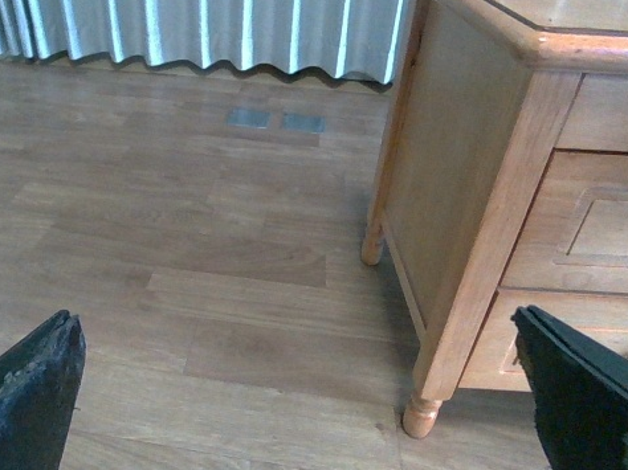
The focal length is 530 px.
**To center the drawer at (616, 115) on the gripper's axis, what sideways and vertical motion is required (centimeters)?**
The in-plane displacement from the gripper axis to the drawer at (616, 115) amounts to 27.7 centimeters right and 6.0 centimeters down.

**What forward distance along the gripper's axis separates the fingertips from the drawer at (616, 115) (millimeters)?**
Measured along the approach axis, the fingertips are short of the drawer at (616, 115) by 309 millimeters.

